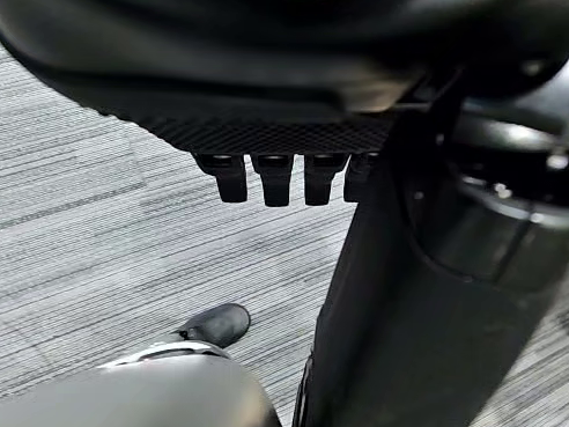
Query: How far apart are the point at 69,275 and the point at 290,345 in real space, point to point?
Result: 37.6 cm
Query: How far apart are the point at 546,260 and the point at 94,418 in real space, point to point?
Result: 7.5 cm
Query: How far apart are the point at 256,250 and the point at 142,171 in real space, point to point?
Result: 23.8 cm
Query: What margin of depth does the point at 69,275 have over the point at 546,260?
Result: 51.9 cm more distance.
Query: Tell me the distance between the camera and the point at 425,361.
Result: Around 5.2 cm.
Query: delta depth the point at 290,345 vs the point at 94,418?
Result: About 52.9 cm.
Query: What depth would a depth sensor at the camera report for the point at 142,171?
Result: Close to 62.8 cm.
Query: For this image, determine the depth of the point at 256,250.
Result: The point at 256,250 sits about 62.5 cm away.
